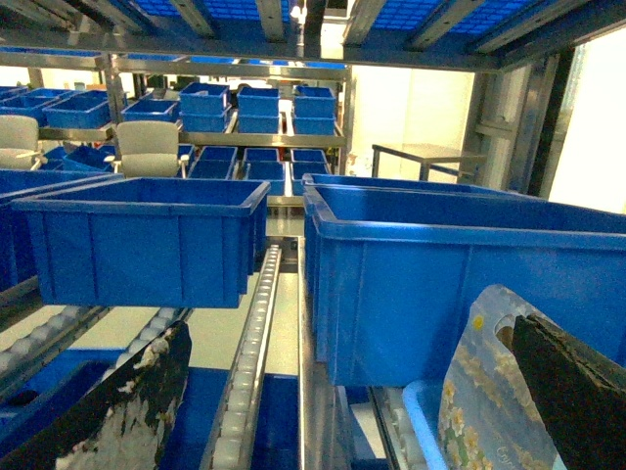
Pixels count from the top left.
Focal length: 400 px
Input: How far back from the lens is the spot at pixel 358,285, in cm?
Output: The depth is 37.2 cm.
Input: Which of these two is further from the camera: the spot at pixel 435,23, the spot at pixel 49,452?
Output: It's the spot at pixel 435,23.
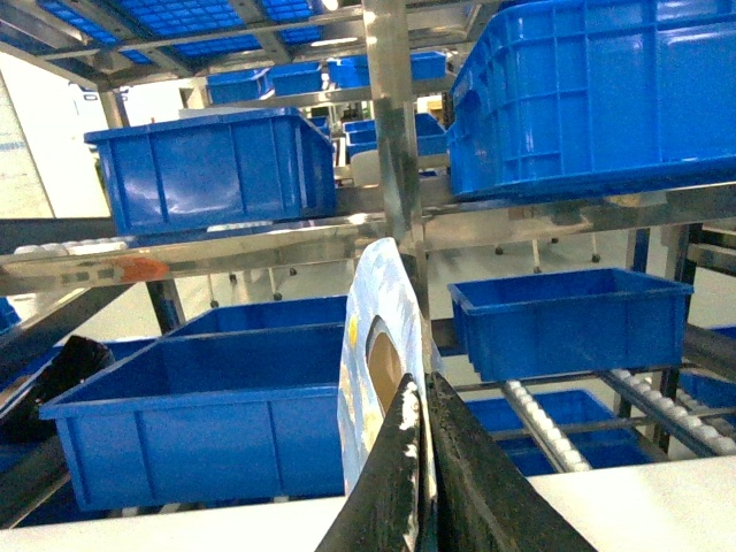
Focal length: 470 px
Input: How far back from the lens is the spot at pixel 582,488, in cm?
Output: The depth is 55.8 cm.
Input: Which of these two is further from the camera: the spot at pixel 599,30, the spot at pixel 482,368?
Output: It's the spot at pixel 482,368.
